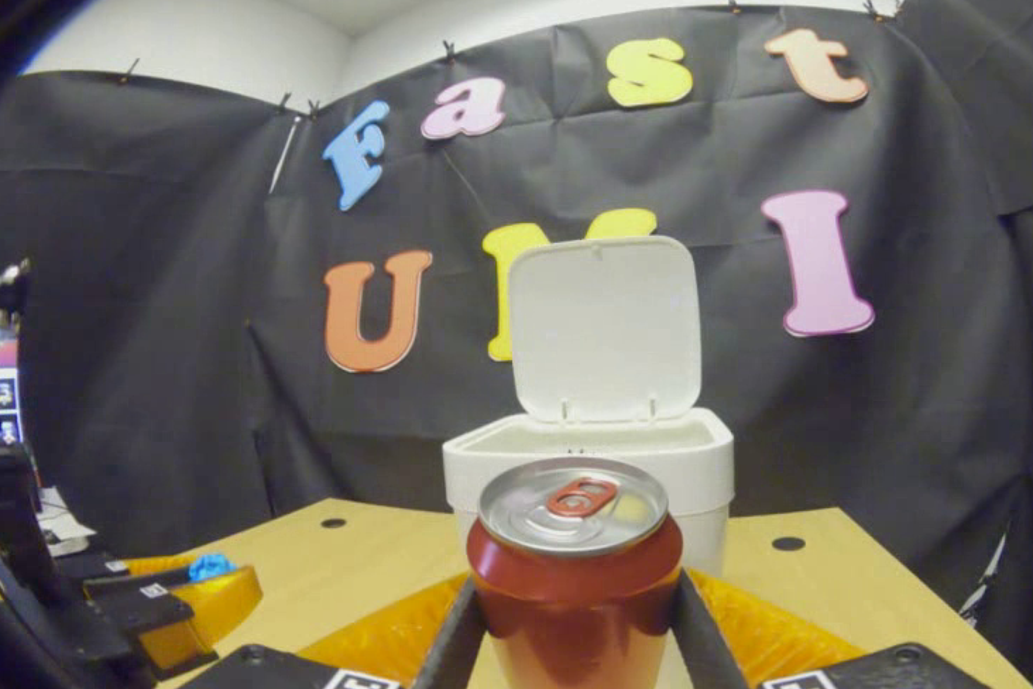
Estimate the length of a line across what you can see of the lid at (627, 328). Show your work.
True size ≈ 19.3 cm
Edges: (511, 335), (698, 325)
Size in the image = √((698 − 511)² + (335 − 325)²) = 187 px
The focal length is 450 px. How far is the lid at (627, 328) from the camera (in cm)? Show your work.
Distance from the camera = focal length × true size / size in the image = 450 × 19.3 / 187 = 46.4 cm
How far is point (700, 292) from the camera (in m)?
0.782
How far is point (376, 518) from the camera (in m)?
0.838
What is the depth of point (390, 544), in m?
0.715
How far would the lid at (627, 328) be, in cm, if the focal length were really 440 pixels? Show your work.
Distance from the camera = focal length × true size / size in the image = 440 × 19.3 / 187 = 45.4 cm
